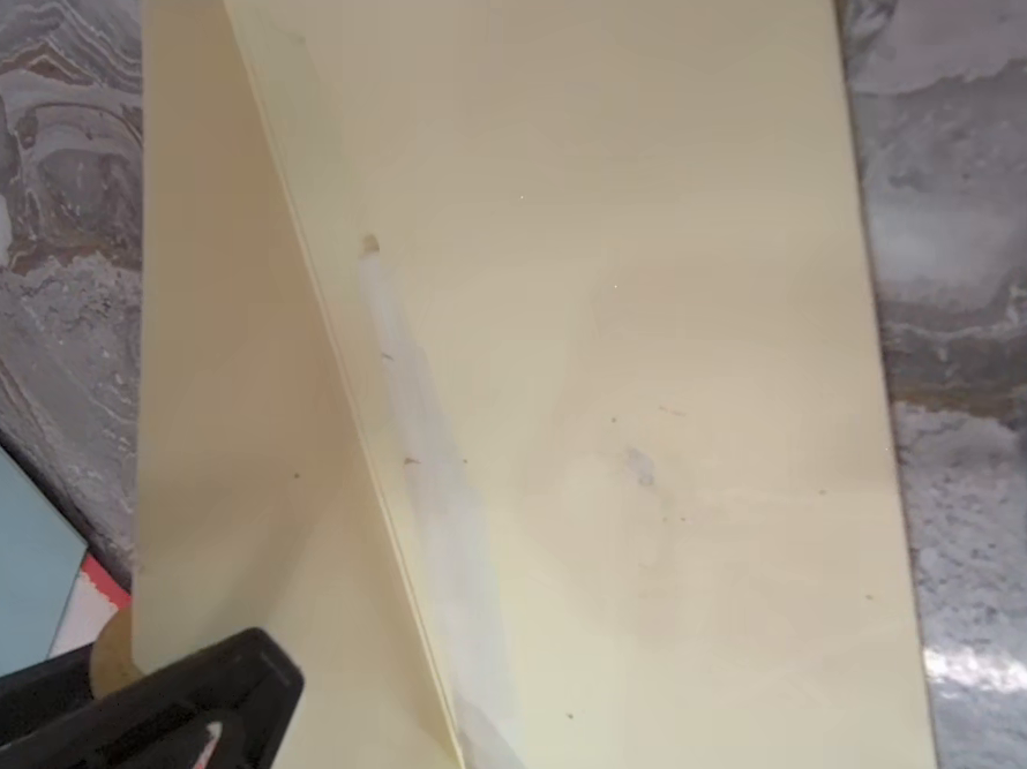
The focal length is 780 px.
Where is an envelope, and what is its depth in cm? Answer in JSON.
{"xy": [516, 452], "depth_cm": 16.5}
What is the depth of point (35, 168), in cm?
19.8
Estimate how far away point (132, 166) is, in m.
0.184
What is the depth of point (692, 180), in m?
0.133
